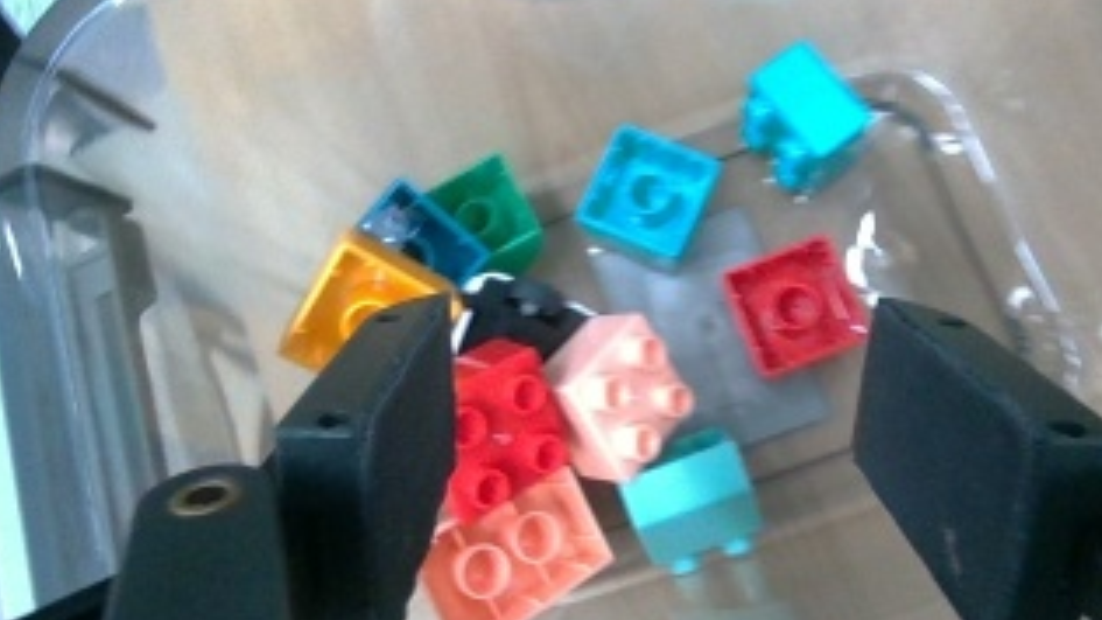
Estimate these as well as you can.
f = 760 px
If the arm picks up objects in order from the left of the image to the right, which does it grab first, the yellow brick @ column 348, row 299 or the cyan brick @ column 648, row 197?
the yellow brick
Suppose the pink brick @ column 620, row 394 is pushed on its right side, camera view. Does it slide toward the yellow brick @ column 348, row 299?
yes
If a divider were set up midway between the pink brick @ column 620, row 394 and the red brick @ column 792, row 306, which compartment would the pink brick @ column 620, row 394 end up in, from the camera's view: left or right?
left
